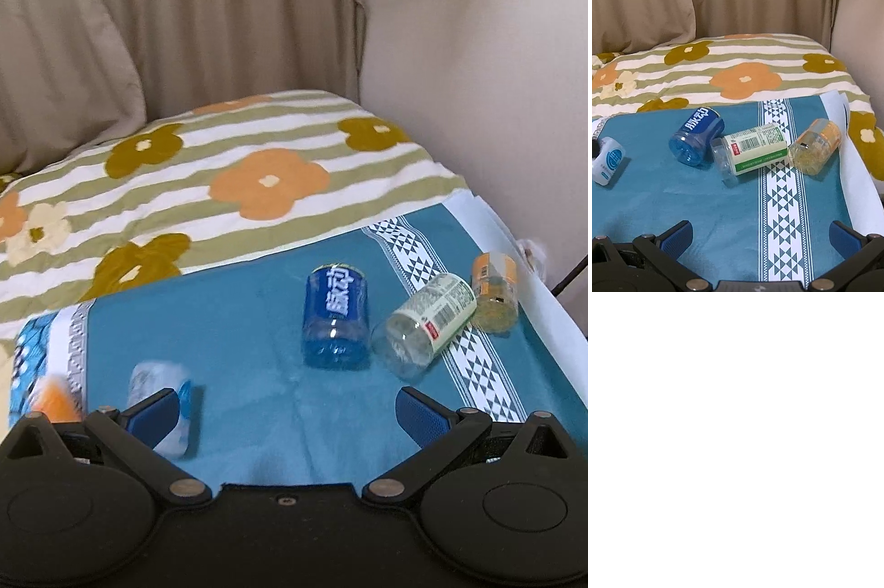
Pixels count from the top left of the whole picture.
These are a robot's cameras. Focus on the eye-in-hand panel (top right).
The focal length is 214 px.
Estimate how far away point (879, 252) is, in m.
0.070
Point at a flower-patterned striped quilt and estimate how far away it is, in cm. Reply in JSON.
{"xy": [744, 62], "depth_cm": 90.9}
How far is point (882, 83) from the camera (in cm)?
80.5
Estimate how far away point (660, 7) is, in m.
0.949
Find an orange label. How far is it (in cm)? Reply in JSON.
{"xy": [830, 133], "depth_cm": 31.8}
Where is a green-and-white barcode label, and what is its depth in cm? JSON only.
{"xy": [753, 151], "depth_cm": 30.1}
